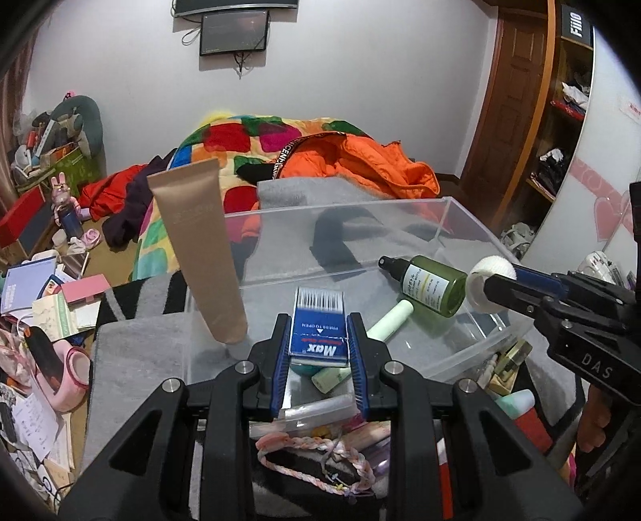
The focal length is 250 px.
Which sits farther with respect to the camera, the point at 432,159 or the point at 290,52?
the point at 432,159

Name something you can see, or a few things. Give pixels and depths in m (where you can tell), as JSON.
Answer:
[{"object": "black sign", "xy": [576, 20]}, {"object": "blue Max staple box", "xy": [319, 328], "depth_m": 0.111}, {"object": "clear bin", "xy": [473, 237]}, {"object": "green spray bottle", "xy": [434, 285], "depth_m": 0.181}]

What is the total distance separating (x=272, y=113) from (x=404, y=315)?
5.348 feet

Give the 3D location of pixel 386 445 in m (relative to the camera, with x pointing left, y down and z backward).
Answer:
(-0.045, 0.126, -0.127)

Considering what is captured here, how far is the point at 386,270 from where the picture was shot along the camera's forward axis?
10.01 inches

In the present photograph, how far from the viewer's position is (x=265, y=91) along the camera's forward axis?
1.285 metres

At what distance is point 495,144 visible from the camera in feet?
5.148

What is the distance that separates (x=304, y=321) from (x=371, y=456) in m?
0.109

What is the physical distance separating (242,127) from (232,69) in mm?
883

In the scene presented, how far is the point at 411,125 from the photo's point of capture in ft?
5.640

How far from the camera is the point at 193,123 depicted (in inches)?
49.93

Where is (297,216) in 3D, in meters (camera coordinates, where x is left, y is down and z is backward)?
(0.020, -0.036, -0.207)

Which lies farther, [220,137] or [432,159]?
[432,159]

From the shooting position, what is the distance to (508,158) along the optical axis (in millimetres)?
1474

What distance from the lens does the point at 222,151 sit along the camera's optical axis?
635 mm

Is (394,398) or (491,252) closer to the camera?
(394,398)

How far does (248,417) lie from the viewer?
2.41 inches

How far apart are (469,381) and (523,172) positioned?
145.1 centimetres
